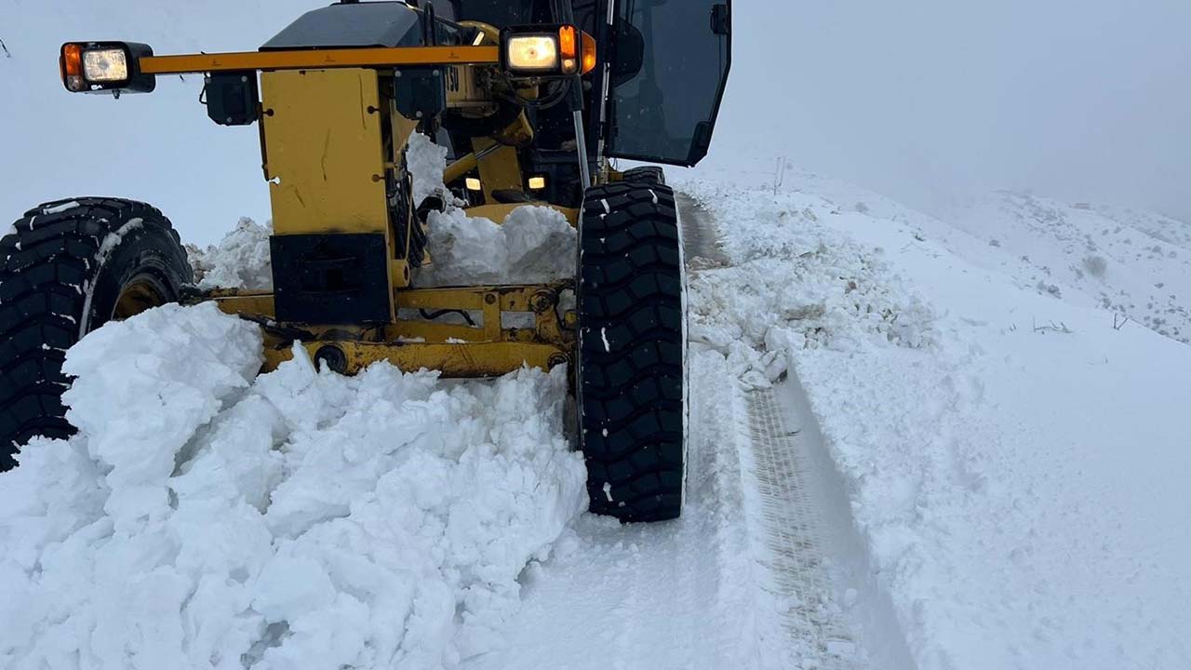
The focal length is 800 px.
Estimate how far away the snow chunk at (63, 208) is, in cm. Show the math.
Edges: (42, 213), (78, 202)
Real span ≈ 14.4 cm
Span in the image = sqrt((78 - 42)^2 + (213 - 202)^2) = 38 px
Depth = focal length * real span / span in the image = 800 * 14.4 / 38 = 303.2 cm
